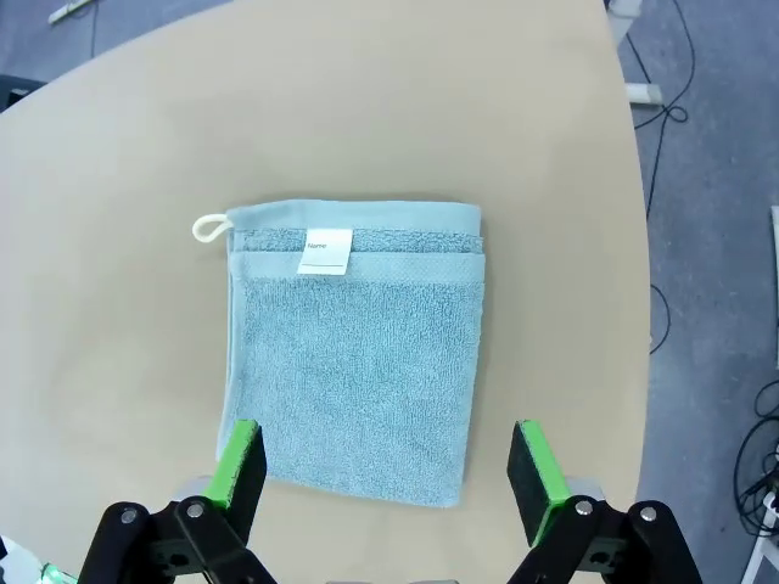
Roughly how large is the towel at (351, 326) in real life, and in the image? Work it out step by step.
Actual size ≈ 18.7 cm
Edge pixels: (345, 493), (357, 203)
Size in the image = √((357 − 345)² + (493 − 203)²) = 290 px
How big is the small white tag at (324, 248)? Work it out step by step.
Actual size ≈ 2.9 cm
Edge pixels: (324, 229), (324, 274)
Size in the image = 274 − 229 = 45 px
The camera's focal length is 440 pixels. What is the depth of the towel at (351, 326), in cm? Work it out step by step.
Distance from the camera = focal length × actual size / size in the image = 440 × 18.7 / 290 = 28.4 cm
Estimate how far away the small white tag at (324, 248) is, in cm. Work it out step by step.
Distance from the camera = focal length × actual size / size in the image = 440 × 2.9 / 45 = 28.4 cm
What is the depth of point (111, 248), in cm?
32.6
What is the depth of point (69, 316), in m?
0.340
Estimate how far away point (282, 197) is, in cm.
29.6
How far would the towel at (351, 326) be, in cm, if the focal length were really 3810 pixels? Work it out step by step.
Distance from the camera = focal length × actual size / size in the image = 3810 × 18.7 / 290 = 245.7 cm
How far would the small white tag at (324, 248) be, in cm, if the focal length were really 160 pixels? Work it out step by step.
Distance from the camera = focal length × actual size / size in the image = 160 × 2.9 / 45 = 10.3 cm
